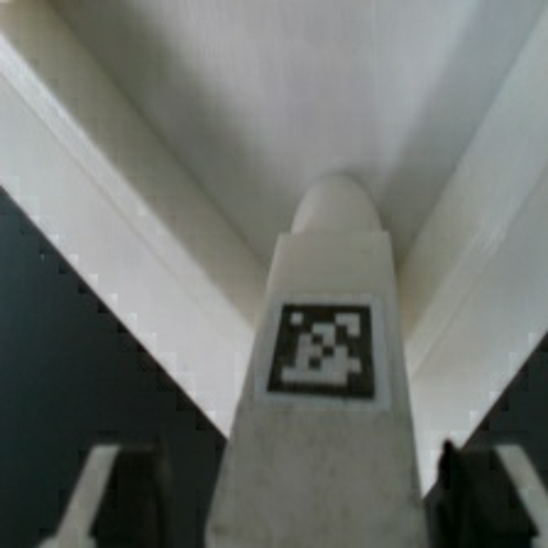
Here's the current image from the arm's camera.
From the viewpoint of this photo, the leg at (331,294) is 8.6 centimetres away.
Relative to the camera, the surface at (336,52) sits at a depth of 12.2 centimetres.
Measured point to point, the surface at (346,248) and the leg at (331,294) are 1.4 centimetres apart.
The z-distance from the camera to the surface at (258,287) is 13.5 centimetres.
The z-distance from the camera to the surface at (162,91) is 13.4 centimetres.
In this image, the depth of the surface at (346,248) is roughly 9.7 centimetres.
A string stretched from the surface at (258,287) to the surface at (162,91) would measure 5.0 centimetres.
